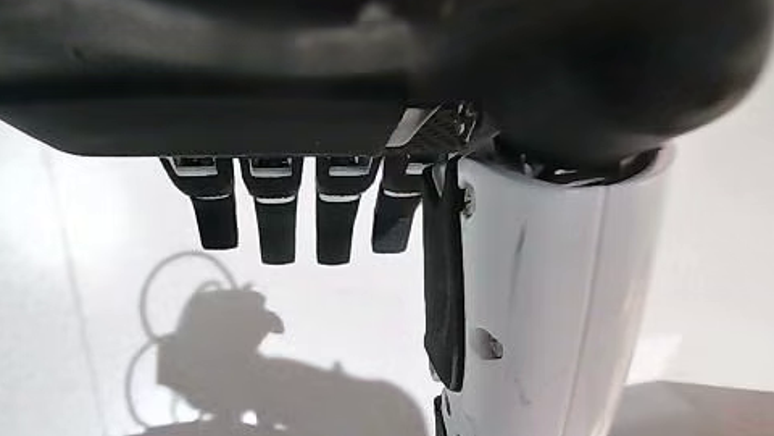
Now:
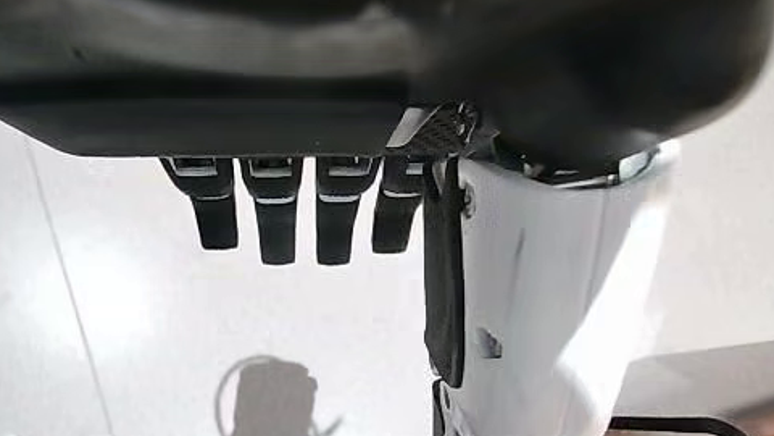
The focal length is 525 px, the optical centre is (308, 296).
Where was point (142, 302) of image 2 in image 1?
[144, 251]
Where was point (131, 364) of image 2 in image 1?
[126, 319]
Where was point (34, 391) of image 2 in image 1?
[13, 336]
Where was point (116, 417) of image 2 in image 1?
[105, 376]
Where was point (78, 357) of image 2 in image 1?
[66, 304]
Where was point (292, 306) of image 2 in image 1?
[309, 278]
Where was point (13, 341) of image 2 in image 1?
out of view
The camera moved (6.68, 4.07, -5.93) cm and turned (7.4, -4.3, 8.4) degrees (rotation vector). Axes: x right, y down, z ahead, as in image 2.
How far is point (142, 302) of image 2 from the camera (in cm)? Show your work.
In image 1: (144, 251)
Lens distortion: small
Corrected for the turn = (144, 251) rotated by (-7.4, 4.3, -8.4) degrees = (186, 340)
Disparity in x = 186 − 142 = 44 px
Pixels from centre = 186 − 308 = -122 px
Depth = (focal length × move right − pixels from centre × move ahead) ÷ disparity = (525 × 6.68 − (-122) × (-5.93)) ÷ 44 = (3507 − 723.46) ÷ 44 = 2783.54 ÷ 44 = 63.3 cm
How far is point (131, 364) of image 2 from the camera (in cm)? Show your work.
In image 1: (126, 319)
Lens distortion: small
Corrected for the turn = (126, 319) rotated by (-7.4, 4.3, -8.4) degrees = (176, 410)
Disparity in y = 410 − 364 = 46 px
Pixels from centre = 410 − 296 = 114 px
Depth = (focal length × move down − pixels from centre × move ahead) ÷ disparity = (525 × 4.07 − 114 × (-5.93)) ÷ 46 = (2136.75 − (-676.02)) ÷ 46 = 2812.77 ÷ 46 = 61.1 cm
